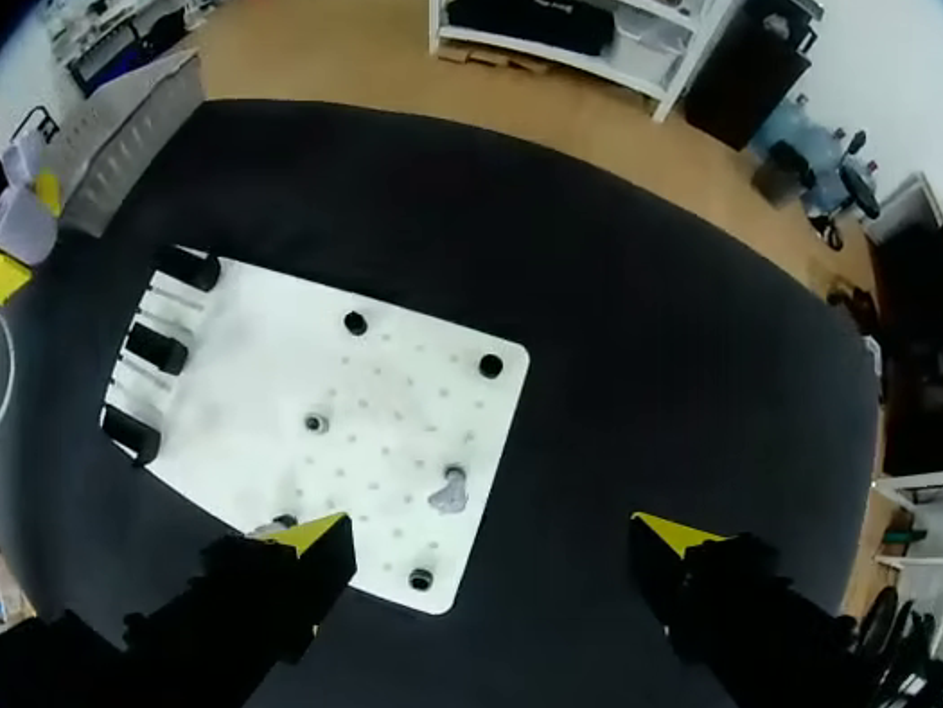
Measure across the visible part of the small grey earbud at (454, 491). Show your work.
Actual size ~ 2.1 cm
Edges: (440, 513), (465, 475)
Size in the image = sqrt((465 - 440)**2 + (513 - 475)**2) = 45 px
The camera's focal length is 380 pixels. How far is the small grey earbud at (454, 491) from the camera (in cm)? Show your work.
Distance = focal length * actual size / size in the image = 380 * 2.1 / 45 = 17.7 cm
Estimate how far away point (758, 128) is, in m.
1.20
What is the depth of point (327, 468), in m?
0.19
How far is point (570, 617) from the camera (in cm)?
19.4
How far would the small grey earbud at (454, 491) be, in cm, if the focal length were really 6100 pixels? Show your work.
Distance = focal length * actual size / size in the image = 6100 * 2.1 / 45 = 284.7 cm
